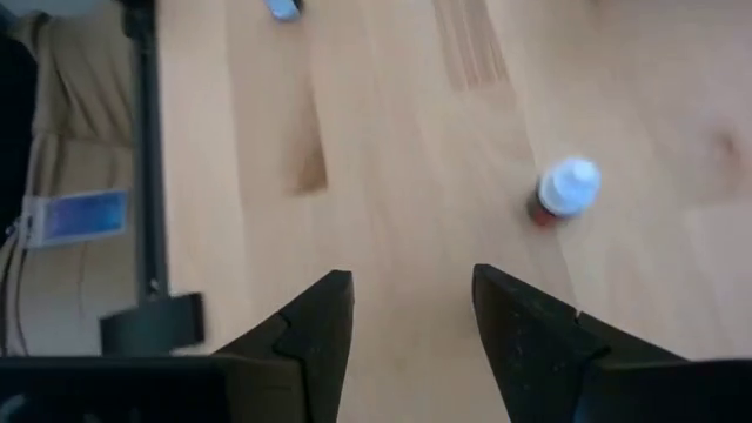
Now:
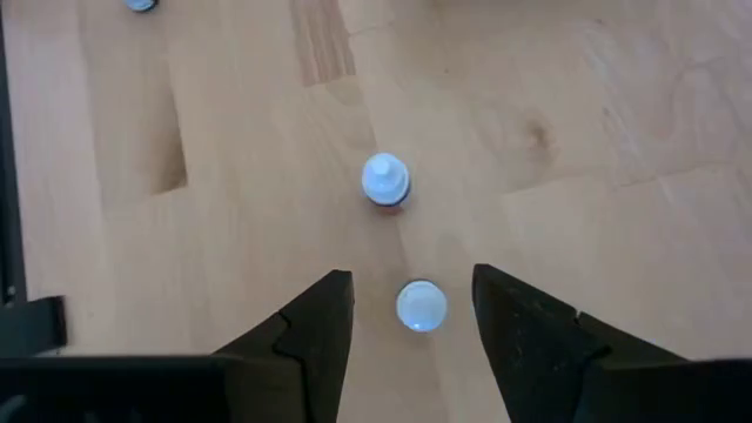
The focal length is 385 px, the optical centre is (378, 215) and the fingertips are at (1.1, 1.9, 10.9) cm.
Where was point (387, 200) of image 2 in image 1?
[564, 209]
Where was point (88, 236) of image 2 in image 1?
[228, 235]
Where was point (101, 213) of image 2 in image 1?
[242, 212]
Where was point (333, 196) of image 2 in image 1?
[483, 207]
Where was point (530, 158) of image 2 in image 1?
[719, 171]
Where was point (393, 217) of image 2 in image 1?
[552, 231]
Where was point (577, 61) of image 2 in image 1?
out of view
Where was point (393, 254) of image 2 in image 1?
[551, 269]
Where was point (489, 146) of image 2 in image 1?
[666, 157]
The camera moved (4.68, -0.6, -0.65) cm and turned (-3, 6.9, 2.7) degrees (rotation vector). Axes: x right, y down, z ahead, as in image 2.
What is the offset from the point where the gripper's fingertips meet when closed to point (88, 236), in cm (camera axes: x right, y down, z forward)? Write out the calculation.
In image 1: (228, 235)
Lens distortion: small
With the camera's turn undone = (228, 235) rotated by (3, -6.9, -2.7) degrees = (173, 224)
Shift in x = 173 - 88 = 85 px
Pixels from centre = 173 - 378 = -205 px
Depth = (focal length × move right - pixels from centre × move ahead) / shift = (385 × 4.68 - (-205) × (-0.65)) / 85 = (1801.8 - 133.25) / 85 = 1668.55 / 85 = 19.6 cm
Right of the camera = (x - centre x) × depth / focal length = (88 - 378) × 19.6 / 385 = -14.8 cm
Down from the camera = (y - centre y) × depth / focal length = (236 - 215) × 19.6 / 385 = 1.1 cm
Offset = (right, down, depth) - fingertips = (-14.8, 1.1, 19.6) - (1.1, 1.9, 10.9) = (-15.9, -0.8, 8.7) cm
Between the fingers? no
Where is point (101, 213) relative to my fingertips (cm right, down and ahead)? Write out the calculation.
In image 1: (242, 212)
Lens distortion: small
With the camera's turn undone = (242, 212) rotated by (3, -6.9, -2.7) degrees = (187, 199)
Shift in x = 187 - 101 = 86 px
Pixels from centre = 187 - 378 = -191 px
Depth = (focal length × move right - pixels from centre × move ahead) / shift = (385 × 4.68 - (-191) × (-0.65)) / 86 = (1801.8 - 124.15) / 86 = 1677.65 / 86 = 19.5 cm
Right of the camera ≈ -14.2 cm
Down from the camera ≈ -0.1 cm
Offset = (right, down, depth) - fingertips = (-14.2, -0.1, 19.5) - (1.1, 1.9, 10.9) = (-15.3, -2.0, 8.6) cm
Between the fingers? no
